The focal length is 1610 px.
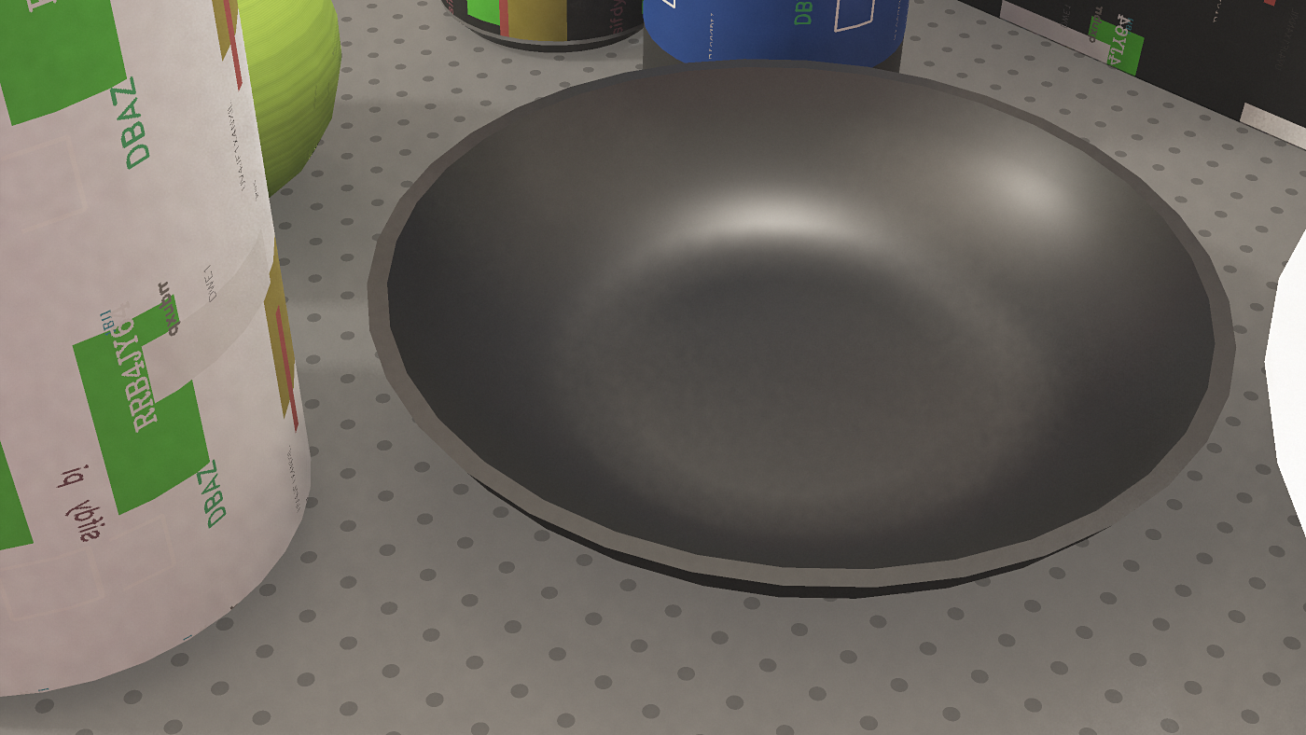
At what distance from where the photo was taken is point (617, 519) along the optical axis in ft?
0.753

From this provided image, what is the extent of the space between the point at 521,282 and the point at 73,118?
0.369 ft

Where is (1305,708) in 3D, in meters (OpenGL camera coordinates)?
(0.088, -0.046, -0.217)

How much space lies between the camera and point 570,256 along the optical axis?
0.278m

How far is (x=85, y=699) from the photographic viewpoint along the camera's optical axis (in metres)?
0.214

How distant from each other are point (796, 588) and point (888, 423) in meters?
0.061

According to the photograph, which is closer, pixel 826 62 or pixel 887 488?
pixel 887 488

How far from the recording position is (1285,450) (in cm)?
22.5

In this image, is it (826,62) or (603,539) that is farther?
(826,62)

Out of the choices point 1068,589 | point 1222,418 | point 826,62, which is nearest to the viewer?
point 1068,589

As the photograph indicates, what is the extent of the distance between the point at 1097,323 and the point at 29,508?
0.537 feet

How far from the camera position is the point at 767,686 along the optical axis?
21.8cm

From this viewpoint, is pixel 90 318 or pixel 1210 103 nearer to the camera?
pixel 90 318

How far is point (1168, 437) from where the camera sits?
0.736 ft

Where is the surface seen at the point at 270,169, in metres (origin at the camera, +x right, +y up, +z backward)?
(-0.066, 0.034, -0.277)

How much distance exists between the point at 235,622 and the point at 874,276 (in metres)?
0.125

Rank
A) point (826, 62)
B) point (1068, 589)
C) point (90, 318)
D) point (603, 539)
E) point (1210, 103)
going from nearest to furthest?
point (90, 318)
point (603, 539)
point (1068, 589)
point (826, 62)
point (1210, 103)

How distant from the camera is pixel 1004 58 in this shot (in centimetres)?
35.2

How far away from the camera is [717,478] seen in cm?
24.3

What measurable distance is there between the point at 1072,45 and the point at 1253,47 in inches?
1.68

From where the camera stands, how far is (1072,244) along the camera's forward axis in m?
0.272

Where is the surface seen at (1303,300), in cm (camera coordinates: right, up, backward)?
(10.2, 1.0, -25.2)

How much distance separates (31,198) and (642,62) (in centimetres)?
19.8
